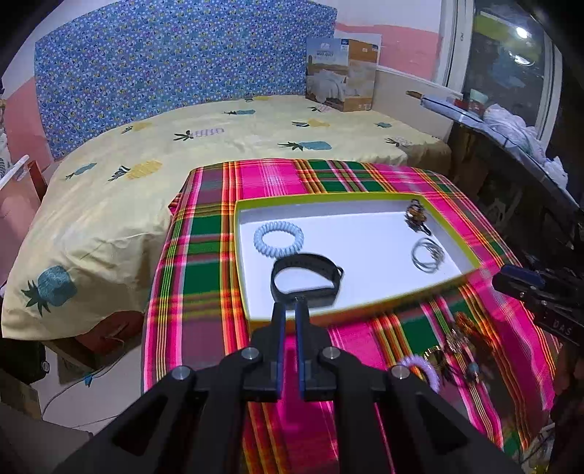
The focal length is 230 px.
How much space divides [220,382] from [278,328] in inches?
1.56

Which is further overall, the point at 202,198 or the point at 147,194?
the point at 147,194

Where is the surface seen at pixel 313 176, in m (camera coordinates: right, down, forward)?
(0.041, -0.124, 0.361)

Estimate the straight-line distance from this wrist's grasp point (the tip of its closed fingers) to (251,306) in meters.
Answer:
0.071

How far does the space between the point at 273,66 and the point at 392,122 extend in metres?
0.847

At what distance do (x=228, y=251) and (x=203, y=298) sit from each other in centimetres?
6.1

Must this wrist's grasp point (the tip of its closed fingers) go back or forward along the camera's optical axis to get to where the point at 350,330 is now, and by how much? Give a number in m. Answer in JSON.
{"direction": "forward", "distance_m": 0.051}

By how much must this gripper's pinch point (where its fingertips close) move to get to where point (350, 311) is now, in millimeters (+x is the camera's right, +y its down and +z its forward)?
(49, 13, 36)

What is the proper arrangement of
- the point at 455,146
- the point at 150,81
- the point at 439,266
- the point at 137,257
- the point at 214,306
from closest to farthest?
the point at 214,306 → the point at 439,266 → the point at 137,257 → the point at 150,81 → the point at 455,146

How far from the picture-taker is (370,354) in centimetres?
16.7

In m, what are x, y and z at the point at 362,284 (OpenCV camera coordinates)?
(0.074, 0.035, 0.216)

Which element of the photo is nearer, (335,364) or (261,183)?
(335,364)

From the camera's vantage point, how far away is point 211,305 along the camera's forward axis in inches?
7.41

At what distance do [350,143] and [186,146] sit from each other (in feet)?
1.858

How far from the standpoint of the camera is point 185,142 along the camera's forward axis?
0.657 meters

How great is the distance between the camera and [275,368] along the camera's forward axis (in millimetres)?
72

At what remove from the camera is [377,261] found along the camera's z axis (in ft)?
0.783

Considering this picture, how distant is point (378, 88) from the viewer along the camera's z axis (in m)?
1.151

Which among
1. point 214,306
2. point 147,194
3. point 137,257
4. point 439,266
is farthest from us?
point 147,194

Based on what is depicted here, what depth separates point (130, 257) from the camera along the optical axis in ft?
1.163

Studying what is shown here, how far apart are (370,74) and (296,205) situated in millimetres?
1445

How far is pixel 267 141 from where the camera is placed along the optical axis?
67.4cm

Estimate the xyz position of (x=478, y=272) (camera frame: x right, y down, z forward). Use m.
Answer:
(0.275, 0.031, 0.238)

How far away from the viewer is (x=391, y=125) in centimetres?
108.1

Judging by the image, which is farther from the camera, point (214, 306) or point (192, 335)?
point (214, 306)

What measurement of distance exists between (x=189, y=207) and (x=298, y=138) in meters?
0.577

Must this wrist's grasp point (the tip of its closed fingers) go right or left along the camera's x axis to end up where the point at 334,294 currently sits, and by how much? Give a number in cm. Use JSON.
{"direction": "right", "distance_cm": 4.0}
